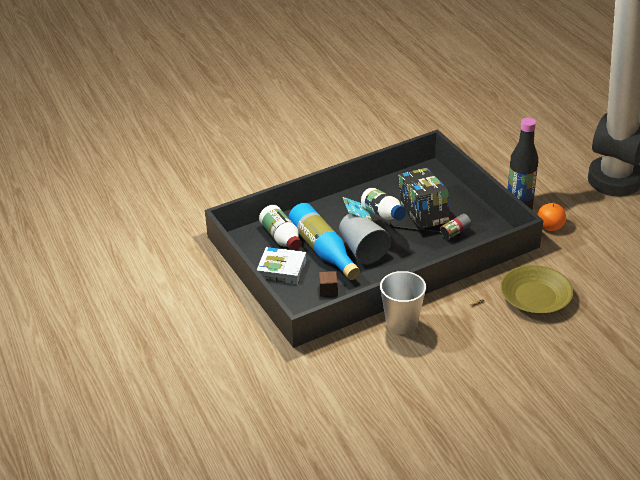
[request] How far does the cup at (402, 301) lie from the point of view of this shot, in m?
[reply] 2.15
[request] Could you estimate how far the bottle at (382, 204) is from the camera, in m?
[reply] 2.36
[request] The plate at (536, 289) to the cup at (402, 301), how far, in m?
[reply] 0.33
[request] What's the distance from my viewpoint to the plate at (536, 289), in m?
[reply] 2.31
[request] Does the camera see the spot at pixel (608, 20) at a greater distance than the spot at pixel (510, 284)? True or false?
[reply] True.
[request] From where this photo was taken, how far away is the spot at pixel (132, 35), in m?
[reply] 3.18
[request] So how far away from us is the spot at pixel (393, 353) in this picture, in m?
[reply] 2.18
